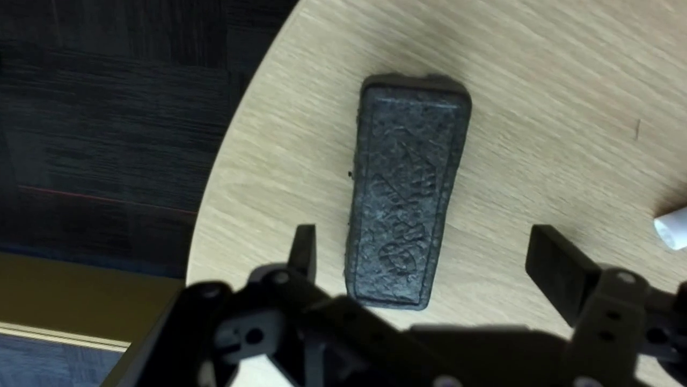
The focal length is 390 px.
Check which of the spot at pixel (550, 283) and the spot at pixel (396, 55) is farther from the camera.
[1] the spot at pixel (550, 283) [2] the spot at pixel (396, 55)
2
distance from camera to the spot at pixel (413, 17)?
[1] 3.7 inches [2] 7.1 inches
2
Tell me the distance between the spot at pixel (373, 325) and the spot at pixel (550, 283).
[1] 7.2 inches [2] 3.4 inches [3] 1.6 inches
2
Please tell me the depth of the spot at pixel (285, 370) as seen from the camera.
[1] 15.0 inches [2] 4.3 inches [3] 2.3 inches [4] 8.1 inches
2
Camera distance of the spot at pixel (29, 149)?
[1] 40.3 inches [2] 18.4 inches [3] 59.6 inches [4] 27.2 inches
1
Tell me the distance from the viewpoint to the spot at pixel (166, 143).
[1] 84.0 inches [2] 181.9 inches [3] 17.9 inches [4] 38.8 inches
4
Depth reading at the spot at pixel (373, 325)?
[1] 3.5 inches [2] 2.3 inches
1
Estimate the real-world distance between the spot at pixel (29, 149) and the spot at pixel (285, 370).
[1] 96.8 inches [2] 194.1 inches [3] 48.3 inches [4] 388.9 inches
3
